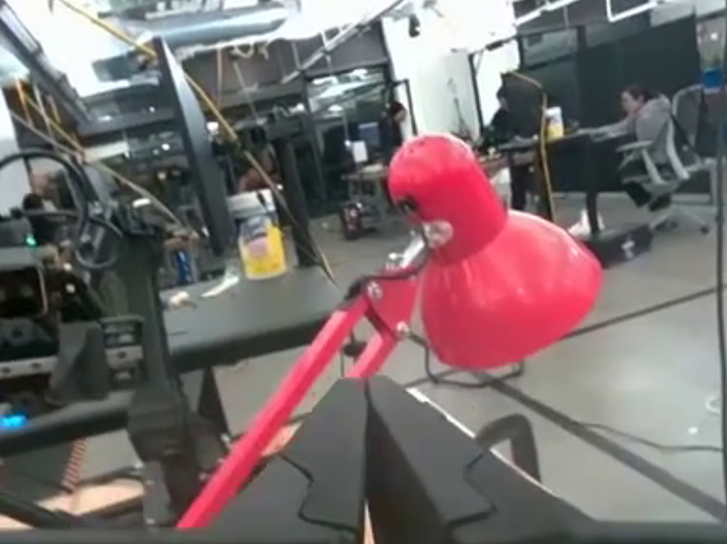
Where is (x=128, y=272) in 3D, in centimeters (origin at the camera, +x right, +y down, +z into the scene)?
(-30.3, 0.1, 76.0)

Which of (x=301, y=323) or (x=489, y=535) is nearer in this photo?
(x=489, y=535)

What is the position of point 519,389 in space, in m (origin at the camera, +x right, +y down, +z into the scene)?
(0.728, 0.556, 2.929)

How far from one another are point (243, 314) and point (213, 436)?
1.368ft

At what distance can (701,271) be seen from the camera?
4.029m

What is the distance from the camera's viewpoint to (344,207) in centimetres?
619.1

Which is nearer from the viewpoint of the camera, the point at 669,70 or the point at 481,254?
the point at 481,254

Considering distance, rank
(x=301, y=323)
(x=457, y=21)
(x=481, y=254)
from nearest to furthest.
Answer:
(x=481, y=254) < (x=301, y=323) < (x=457, y=21)

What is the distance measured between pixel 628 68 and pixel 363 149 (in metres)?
2.361

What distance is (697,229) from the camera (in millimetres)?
5038

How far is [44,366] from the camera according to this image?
0.424 metres

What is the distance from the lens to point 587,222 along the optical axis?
16.325 feet

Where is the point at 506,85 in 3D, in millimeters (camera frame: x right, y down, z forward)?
(1138, -1507, 5110)

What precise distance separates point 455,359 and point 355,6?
19.577 ft

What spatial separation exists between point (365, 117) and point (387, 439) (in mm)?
6108

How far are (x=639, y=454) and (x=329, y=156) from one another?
444.4 cm

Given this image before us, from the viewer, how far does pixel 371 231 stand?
21.036 feet

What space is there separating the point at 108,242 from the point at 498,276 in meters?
0.474

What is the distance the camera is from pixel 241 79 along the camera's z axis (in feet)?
19.417

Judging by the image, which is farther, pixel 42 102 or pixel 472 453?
pixel 42 102

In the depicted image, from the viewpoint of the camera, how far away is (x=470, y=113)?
19.359 feet

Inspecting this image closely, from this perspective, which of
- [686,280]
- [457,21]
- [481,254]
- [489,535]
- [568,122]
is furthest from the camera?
[457,21]

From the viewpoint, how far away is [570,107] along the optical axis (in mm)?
4783
